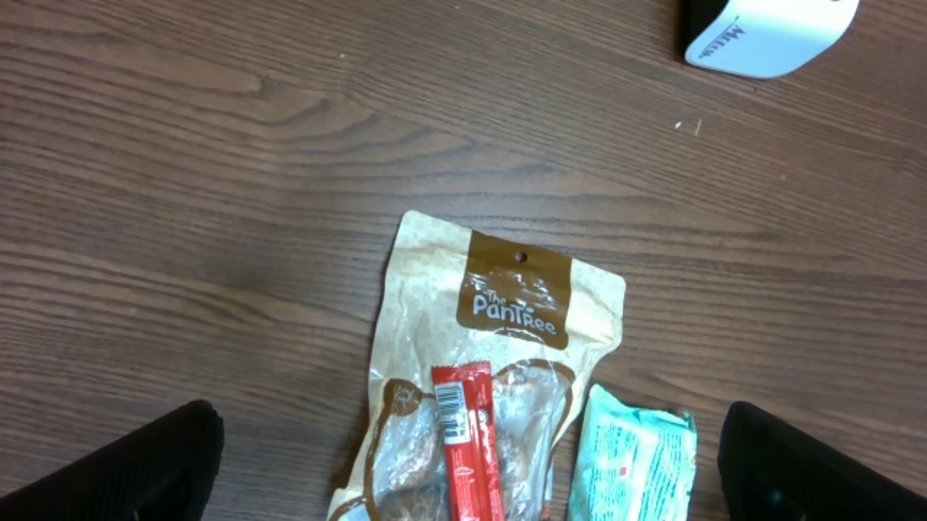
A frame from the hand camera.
If you crop this photo a little at a time from the top edge, which of the white scanner or the teal packet located at x=645, y=436 gets cut off first?
the white scanner
Drawing a vertical divider line midway between the teal packet located at x=645, y=436 and the brown snack pouch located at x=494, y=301, which side of it is the brown snack pouch on, left or right?
left
From the camera's view, does putting your hand on the right side of the brown snack pouch and pushing move the brown snack pouch toward the white scanner?
no
When the white scanner is dragged toward the photo's centre, which side of it leads, left or right?
left
